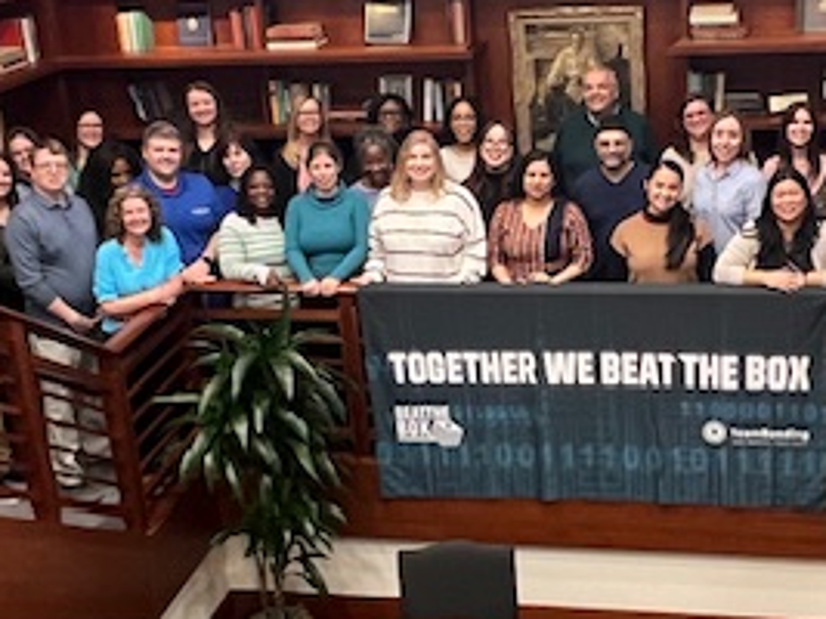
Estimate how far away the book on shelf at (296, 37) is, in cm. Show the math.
Opposite edges: (264, 38), (326, 36)
Actual size ~ 36.1 cm
Size in pixels = sqrt((326 - 264)**2 + (38 - 36)**2) = 62 px
Focal length ~ 1480 px
Distance = focal length * actual size / size in pixels = 1480 * 36.1 / 62 = 861.7 cm
